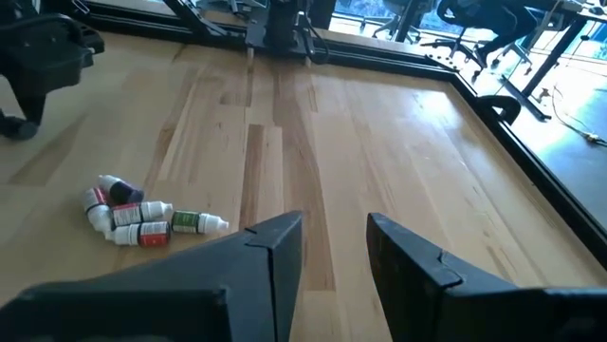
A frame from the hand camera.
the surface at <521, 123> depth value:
258.1 cm
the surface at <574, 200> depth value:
40.3 cm
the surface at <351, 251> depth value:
30.5 cm
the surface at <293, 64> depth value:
57.4 cm
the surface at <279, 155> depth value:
38.6 cm
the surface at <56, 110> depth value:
36.4 cm
